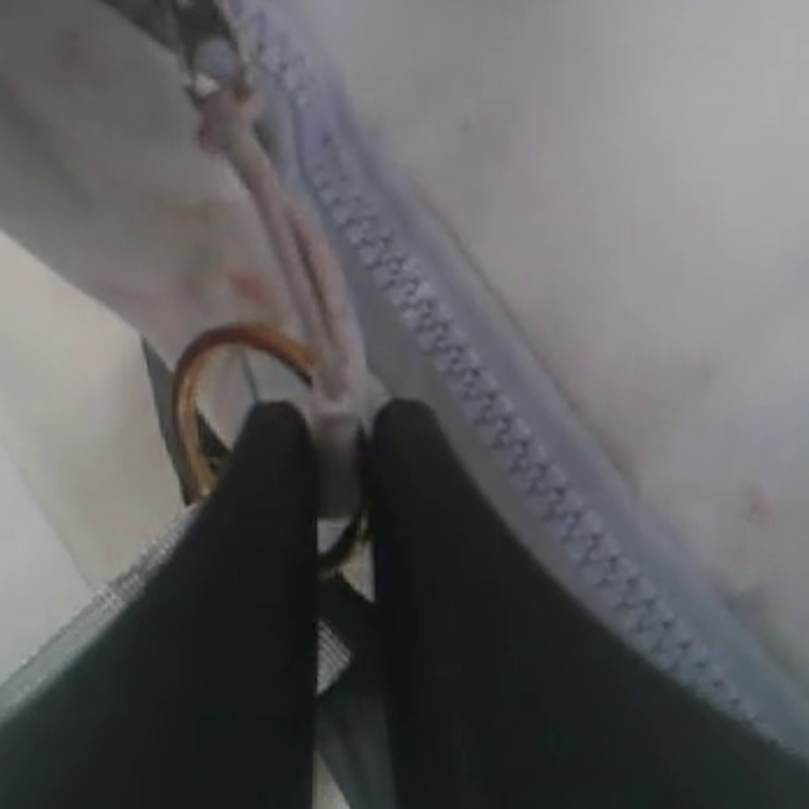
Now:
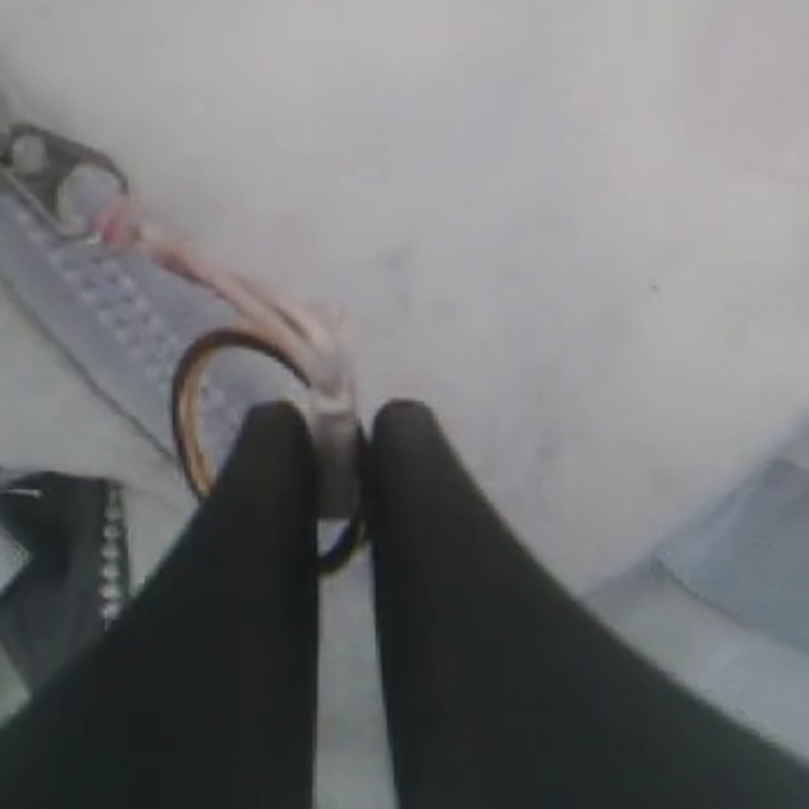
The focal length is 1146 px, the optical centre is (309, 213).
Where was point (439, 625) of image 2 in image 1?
on the gripper
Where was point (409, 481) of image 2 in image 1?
on the gripper
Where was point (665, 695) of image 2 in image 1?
on the gripper
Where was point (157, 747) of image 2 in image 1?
on the gripper
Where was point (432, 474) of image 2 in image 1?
on the gripper
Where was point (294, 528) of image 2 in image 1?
on the gripper
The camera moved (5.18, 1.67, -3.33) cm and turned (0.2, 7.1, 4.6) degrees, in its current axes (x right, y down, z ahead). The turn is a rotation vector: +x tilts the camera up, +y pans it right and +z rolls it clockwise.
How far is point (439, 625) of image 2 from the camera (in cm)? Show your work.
Match in image 1: it moves with the camera, so can't triangulate
Depth ≈ 7.8 cm
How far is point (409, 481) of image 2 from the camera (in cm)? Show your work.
Match in image 1: it moves with the camera, so can't triangulate
Depth ≈ 9.8 cm
